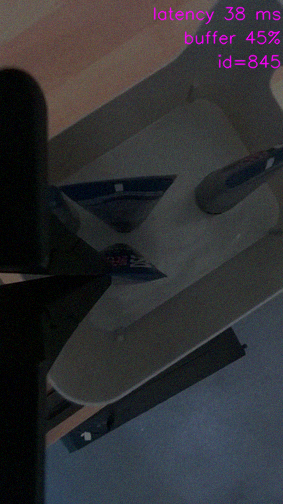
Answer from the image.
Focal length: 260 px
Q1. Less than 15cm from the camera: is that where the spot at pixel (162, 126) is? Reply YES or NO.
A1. NO.

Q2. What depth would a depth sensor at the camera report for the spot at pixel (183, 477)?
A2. 106.0cm.

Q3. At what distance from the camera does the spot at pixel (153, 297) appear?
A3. 20.2cm.

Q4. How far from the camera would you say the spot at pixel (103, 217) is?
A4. 14.4cm.

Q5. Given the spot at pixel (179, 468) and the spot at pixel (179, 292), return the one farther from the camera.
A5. The spot at pixel (179, 468).

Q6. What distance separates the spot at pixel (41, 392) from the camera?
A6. 3.6cm.

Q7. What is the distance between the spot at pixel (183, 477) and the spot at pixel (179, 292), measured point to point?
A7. 126.4cm.

